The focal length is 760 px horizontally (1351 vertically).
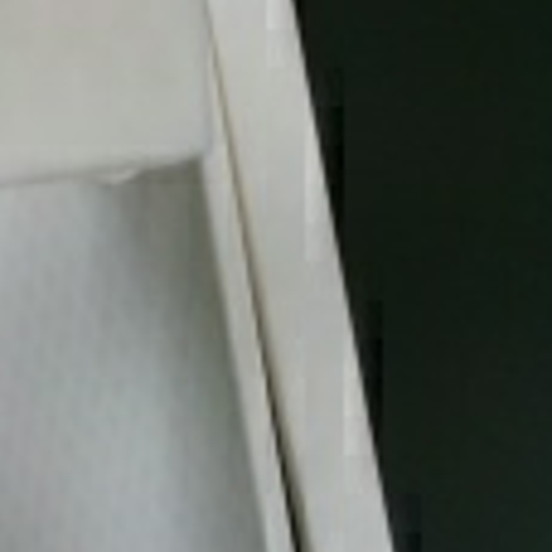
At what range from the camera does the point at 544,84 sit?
241 millimetres

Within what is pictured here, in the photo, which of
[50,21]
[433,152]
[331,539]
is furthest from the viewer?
[433,152]

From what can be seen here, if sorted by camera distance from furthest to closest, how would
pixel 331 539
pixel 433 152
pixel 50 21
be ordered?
pixel 433 152
pixel 331 539
pixel 50 21

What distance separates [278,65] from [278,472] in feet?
0.20

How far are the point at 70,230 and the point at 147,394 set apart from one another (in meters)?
0.04

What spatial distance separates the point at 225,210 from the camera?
19.7cm

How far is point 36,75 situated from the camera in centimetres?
9.1

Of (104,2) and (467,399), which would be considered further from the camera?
(467,399)

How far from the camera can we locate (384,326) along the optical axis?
0.23 meters

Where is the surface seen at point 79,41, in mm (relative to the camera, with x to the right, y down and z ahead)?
(-24, -16, 92)

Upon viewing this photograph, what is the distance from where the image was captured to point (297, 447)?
0.664 feet

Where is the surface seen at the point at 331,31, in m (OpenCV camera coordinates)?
(0.016, -0.040, 0.229)

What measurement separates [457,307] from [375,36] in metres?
0.05

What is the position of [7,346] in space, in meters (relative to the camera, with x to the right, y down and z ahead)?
(-0.077, 0.011, 0.214)

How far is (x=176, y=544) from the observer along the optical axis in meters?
0.22

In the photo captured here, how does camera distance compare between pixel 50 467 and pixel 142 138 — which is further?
pixel 50 467

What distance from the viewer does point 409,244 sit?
0.24m

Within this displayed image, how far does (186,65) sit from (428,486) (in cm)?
16.5

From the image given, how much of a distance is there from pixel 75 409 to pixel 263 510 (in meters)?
0.06

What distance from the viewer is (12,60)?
0.297ft

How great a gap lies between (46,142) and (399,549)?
17.1 cm

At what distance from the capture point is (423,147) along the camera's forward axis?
0.772 ft

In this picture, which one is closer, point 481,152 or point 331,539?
point 331,539
